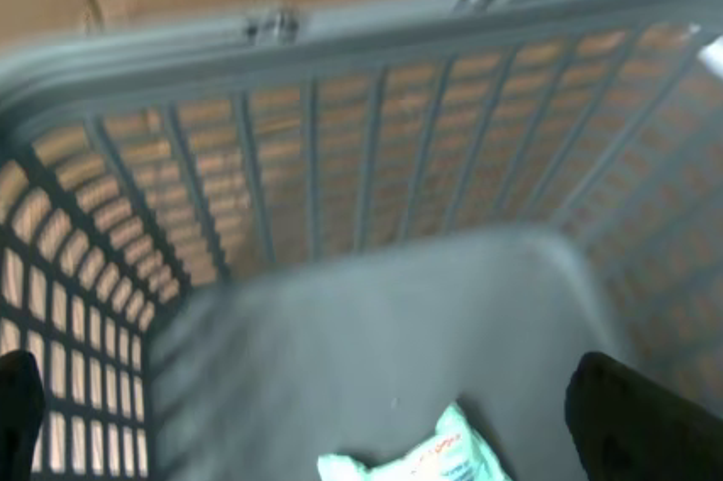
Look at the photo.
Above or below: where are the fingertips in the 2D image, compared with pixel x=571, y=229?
The fingertips appear below pixel x=571, y=229 in the 2D image.
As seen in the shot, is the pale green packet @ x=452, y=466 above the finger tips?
No.
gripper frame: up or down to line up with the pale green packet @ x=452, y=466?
It's down in the gripper's frame.
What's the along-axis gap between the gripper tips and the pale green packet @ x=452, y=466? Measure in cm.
16.4 cm more.
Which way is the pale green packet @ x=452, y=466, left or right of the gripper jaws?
Going by the photo, right.
